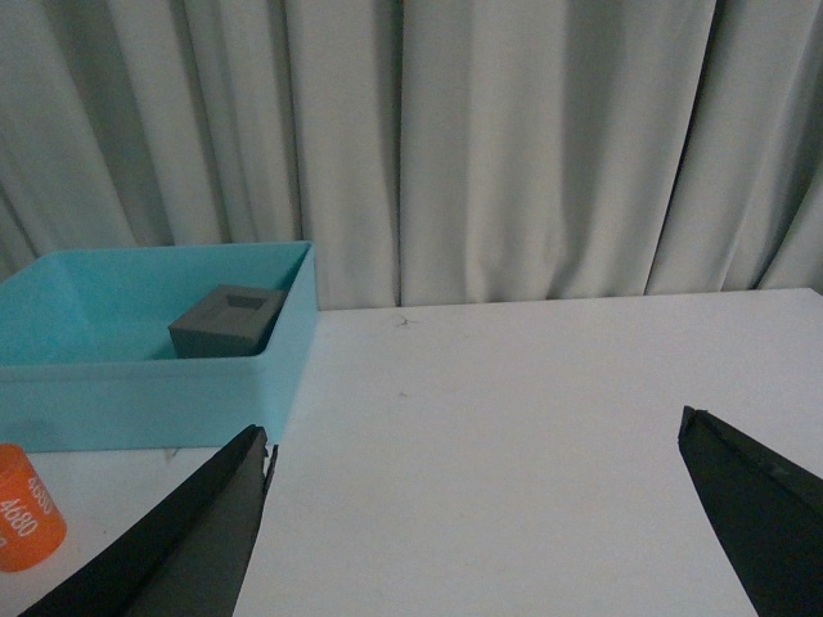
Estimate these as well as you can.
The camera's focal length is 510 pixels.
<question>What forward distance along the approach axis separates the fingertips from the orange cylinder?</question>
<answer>15.3 cm.</answer>
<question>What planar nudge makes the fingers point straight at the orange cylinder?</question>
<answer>27.1 cm to the left, 23.2 cm down.</answer>
